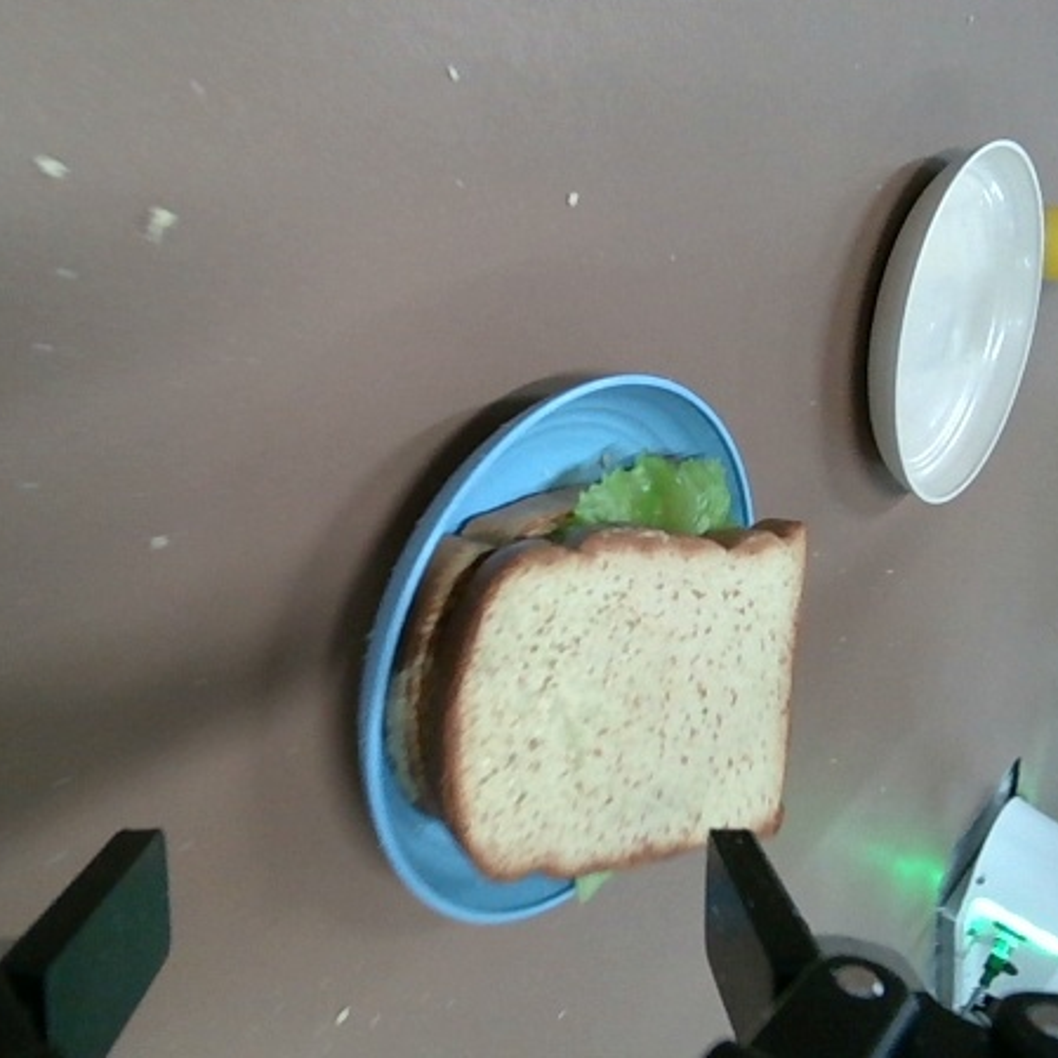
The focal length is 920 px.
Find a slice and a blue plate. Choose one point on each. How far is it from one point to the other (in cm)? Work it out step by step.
Slice: at (613, 670), depth ≈ 29.7 cm
Blue plate: at (592, 427), depth ≈ 32.7 cm
Offset in the image plane ≈ 8.1 cm
Depth offset = 32.7 − 29.7 = 3.0 cm
Straight-line distance = √(offset in the image plane² + depth offset²) = √(8.1² + 3.0²) = 8.6 cm
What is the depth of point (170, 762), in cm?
24.4
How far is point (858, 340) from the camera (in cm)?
47.5
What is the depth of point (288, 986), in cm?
29.2
